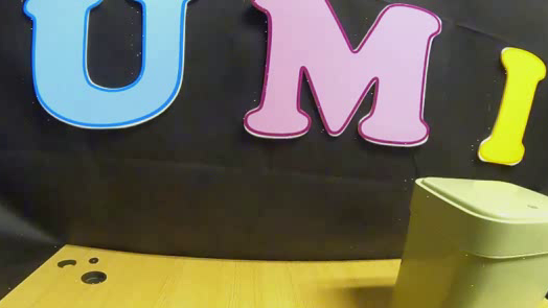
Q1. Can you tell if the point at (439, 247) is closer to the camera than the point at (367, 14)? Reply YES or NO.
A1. YES

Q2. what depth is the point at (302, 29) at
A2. 54.2 centimetres

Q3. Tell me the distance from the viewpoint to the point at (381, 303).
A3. 55.4 centimetres

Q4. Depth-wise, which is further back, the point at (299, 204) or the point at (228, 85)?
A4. The point at (299, 204)

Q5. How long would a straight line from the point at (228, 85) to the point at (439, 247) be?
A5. 43.0 centimetres

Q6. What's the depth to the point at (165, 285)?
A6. 57.0 centimetres

